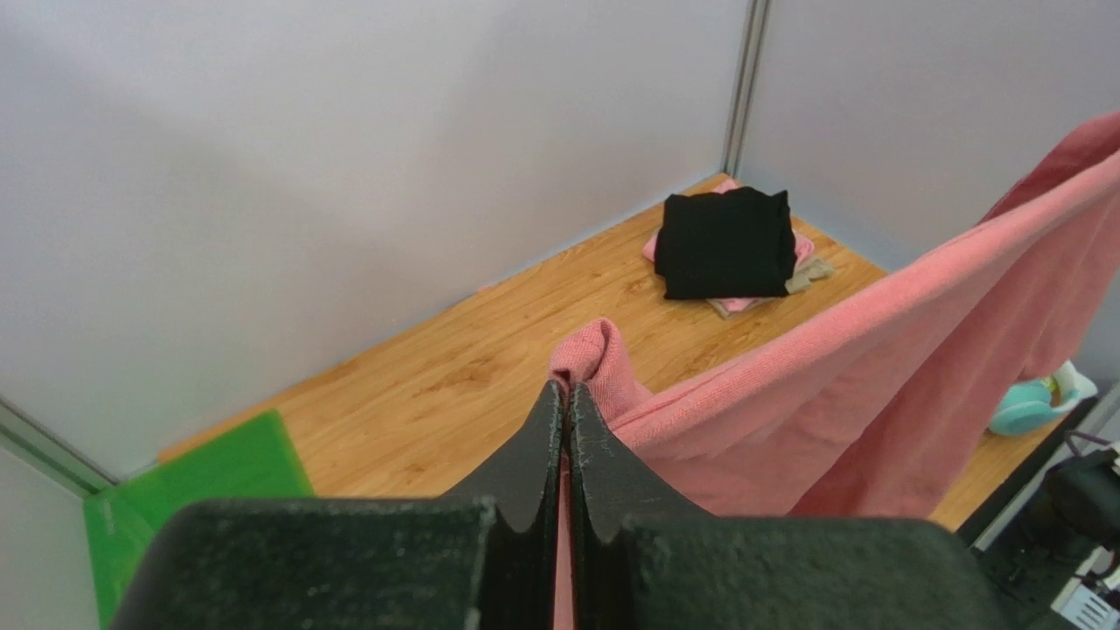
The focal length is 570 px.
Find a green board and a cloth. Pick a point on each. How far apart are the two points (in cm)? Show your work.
Green board: at (247, 465), depth: about 76.5 cm
Cloth: at (724, 256), depth: about 89.7 cm
Difference in the image plane: about 74.5 cm
Depth difference = 89.7 - 76.5 = 13.2 cm
Total distance = sqrt(difference in the image plane^2 + depth difference^2) = sqrt(74.5^2 + 13.2^2) = 75.7 cm
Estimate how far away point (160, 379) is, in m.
0.724
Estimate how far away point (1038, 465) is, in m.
0.720
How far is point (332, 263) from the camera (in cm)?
77.8
